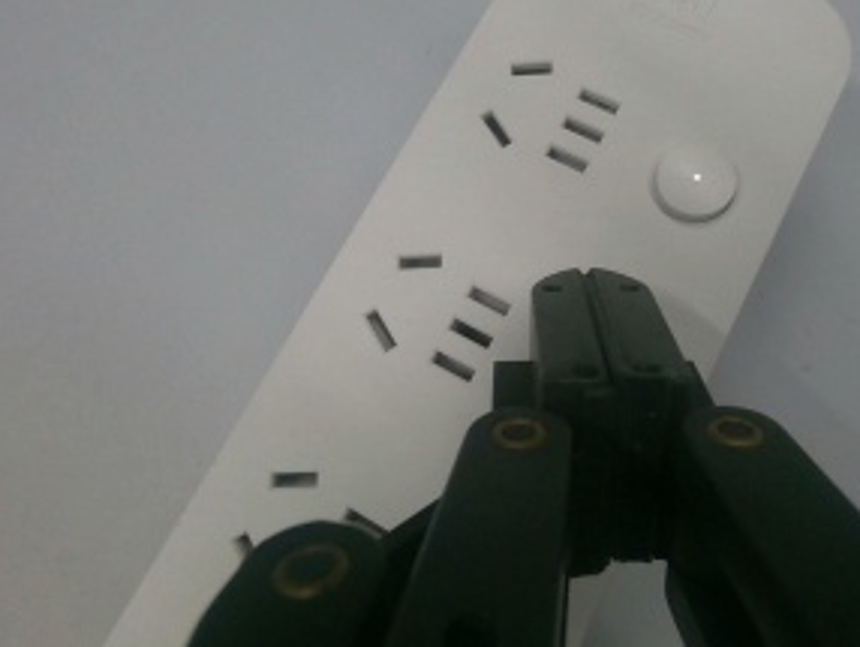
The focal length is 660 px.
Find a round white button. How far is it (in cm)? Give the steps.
Pixel: (699, 176)
Opposite edges: (654, 185), (738, 185)
Apparent size = 738 - 654 = 84 px
Physical size ~ 1.4 cm
Distance from the camera = focal length * physical size / apparent size = 660 * 1.4 / 84 = 11.0 cm
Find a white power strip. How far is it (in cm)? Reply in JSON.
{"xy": [608, 145], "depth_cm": 11.7}
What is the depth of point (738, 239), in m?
0.112
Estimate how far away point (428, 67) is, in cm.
15.9
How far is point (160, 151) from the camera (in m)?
0.158
